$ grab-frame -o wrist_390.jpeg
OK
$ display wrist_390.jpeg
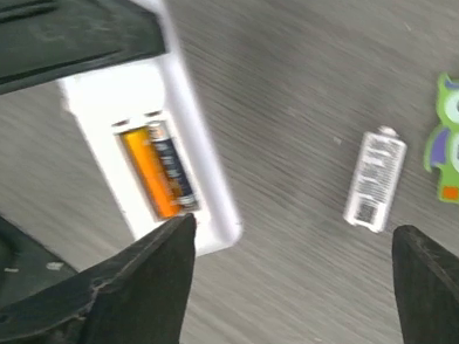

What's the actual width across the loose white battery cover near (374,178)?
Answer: ~3 centimetres
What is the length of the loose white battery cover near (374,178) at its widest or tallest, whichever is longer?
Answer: ~6 centimetres
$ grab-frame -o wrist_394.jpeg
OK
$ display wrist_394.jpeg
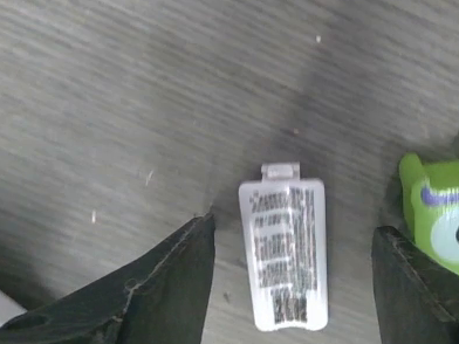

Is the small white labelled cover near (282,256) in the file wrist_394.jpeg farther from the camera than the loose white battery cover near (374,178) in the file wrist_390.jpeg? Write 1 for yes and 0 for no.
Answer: 0
